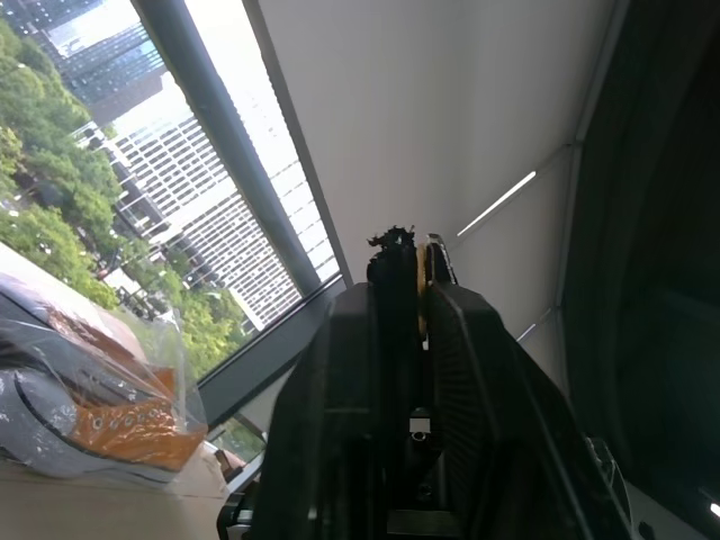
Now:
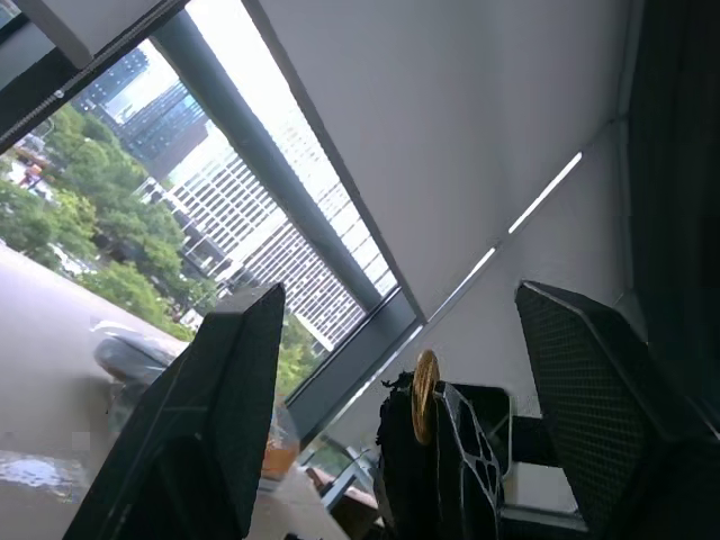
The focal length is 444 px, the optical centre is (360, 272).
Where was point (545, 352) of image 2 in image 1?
on the gripper
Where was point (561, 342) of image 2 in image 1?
on the gripper
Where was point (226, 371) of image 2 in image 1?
on the gripper
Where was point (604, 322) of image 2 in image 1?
on the gripper
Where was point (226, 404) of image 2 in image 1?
on the gripper
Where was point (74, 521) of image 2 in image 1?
on the gripper
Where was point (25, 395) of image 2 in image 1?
out of view
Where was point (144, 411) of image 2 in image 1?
on the gripper
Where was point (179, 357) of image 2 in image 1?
on the gripper
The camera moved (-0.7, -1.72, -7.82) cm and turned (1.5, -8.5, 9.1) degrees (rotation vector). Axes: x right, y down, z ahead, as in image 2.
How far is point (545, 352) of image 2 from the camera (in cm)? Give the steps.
Match in image 1: it moves with the camera, so can't triangulate
Depth ~ 9.1 cm
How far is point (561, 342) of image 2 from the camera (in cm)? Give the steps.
Match in image 1: it moves with the camera, so can't triangulate
Depth ~ 8.2 cm
